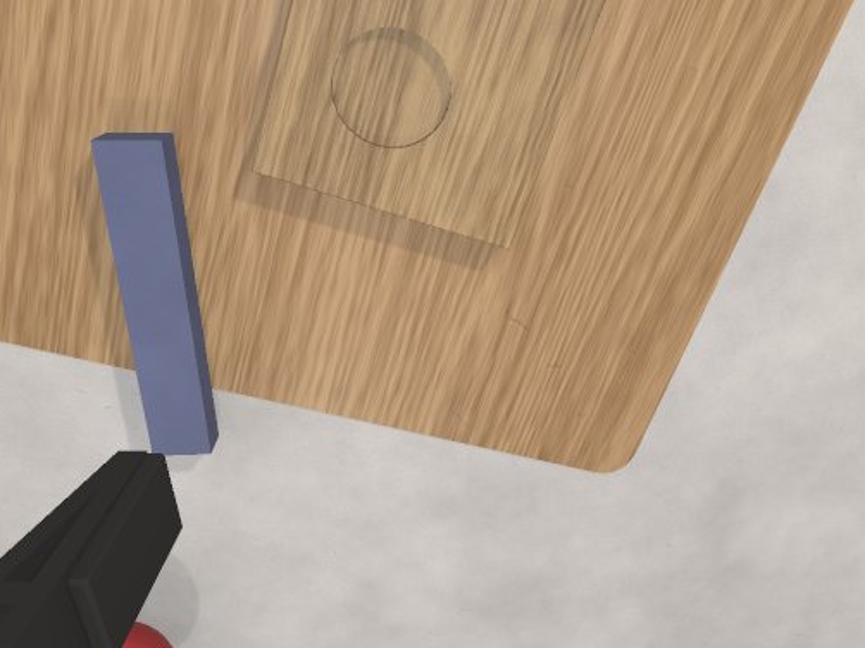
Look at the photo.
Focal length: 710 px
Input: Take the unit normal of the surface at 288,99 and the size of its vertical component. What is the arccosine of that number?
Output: 0 deg
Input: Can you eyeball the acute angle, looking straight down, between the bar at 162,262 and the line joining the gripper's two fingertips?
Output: 90 deg
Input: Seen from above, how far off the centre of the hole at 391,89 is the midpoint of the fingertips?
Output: 1.6 inches
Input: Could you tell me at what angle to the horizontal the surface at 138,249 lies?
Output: 0 deg
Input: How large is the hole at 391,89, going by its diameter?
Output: 1.5 inches
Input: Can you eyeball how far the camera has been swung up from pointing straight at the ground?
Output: 27 deg
